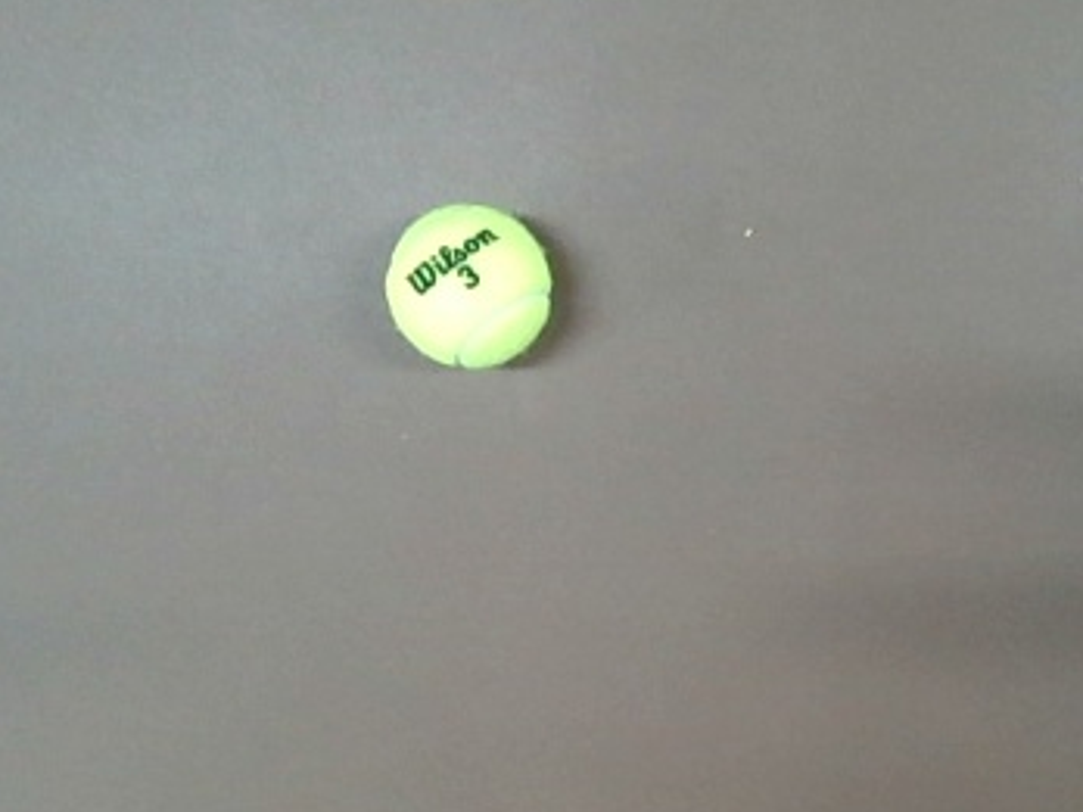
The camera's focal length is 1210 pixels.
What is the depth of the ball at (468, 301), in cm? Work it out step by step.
True size ~ 6.6 cm
Edge pixels: (468, 206), (468, 368)
Apparent size = 368 - 206 = 162 px
Distance = focal length * true size / apparent size = 1210 * 6.6 / 162 = 49.3 cm
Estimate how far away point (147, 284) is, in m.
0.55
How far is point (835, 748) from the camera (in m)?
0.59
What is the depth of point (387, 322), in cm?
55.3
